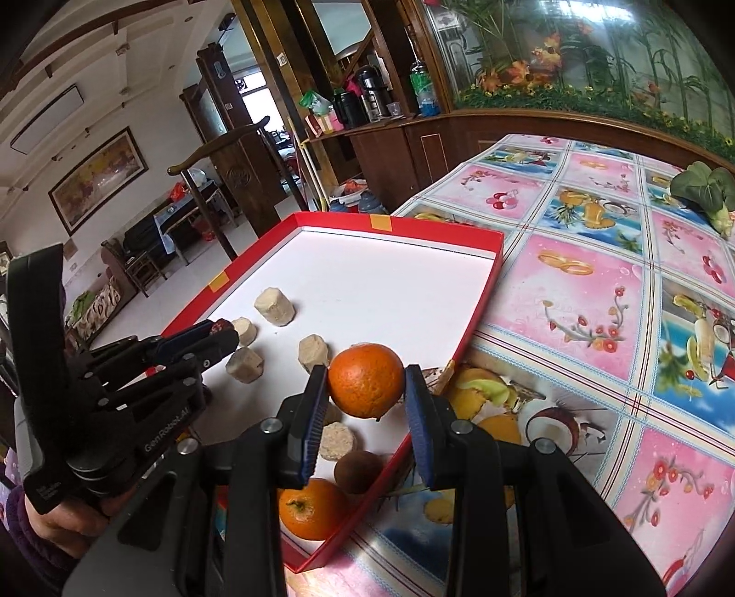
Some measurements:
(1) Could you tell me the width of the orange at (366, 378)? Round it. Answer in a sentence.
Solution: Width-wise, the orange at (366, 378) comes in at 3 centimeters.
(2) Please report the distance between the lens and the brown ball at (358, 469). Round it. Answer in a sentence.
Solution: Along the camera's viewing axis, the brown ball at (358, 469) is 12 centimeters out.
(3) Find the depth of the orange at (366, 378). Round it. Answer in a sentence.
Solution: The estimated depth of the orange at (366, 378) from the camera is 11 centimeters.
